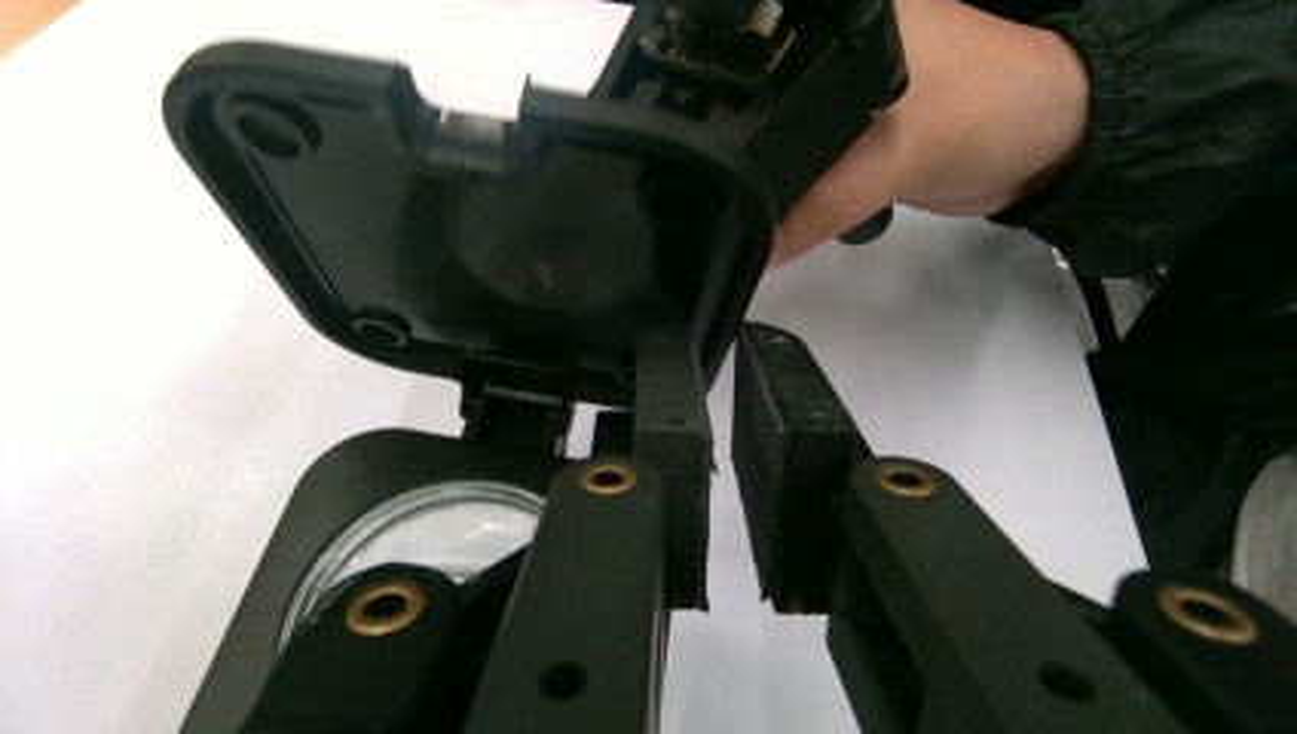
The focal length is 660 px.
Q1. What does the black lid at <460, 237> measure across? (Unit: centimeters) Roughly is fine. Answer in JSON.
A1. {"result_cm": 8}

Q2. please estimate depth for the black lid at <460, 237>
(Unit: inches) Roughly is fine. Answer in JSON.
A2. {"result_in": 4}

